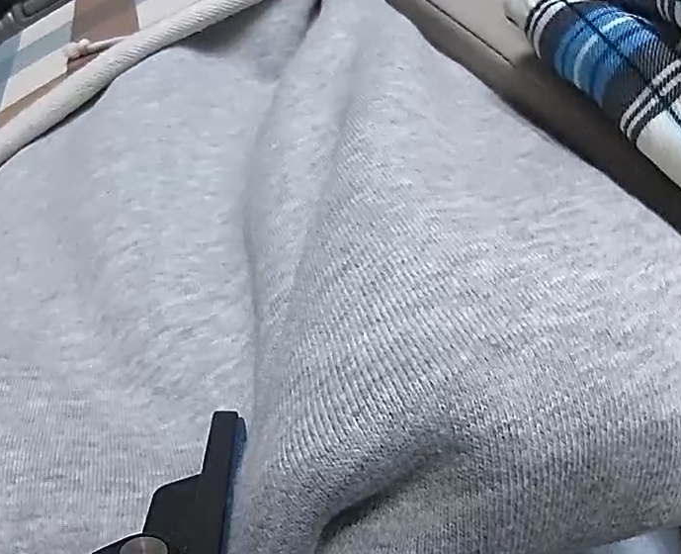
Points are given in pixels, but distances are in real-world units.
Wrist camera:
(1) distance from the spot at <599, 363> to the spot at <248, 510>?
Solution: My estimate is 0.050 meters.
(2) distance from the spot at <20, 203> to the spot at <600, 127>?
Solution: My estimate is 0.210 meters.
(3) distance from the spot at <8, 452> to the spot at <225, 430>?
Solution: My estimate is 0.082 meters.
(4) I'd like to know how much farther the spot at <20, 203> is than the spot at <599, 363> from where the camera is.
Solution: Looks like 0.150 meters.
